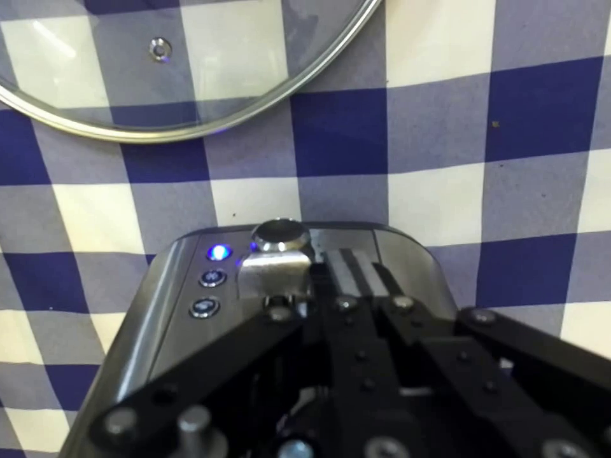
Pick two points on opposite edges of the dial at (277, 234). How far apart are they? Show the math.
Actual size: about 2.3 cm
Edge pixels: (252, 236), (308, 233)
Size in pixels = sqrt((308 - 252)^2 + (236 - 233)^2) = 56 px
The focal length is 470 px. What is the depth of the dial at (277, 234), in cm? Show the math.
Depth = focal length * actual size / size in pixels = 470 * 2.3 / 56 = 19.3 cm
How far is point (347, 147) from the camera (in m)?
0.22
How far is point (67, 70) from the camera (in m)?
0.22
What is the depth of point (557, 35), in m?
0.19
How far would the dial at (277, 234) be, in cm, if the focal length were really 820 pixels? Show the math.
Depth = focal length * actual size / size in pixels = 820 * 2.3 / 56 = 33.7 cm
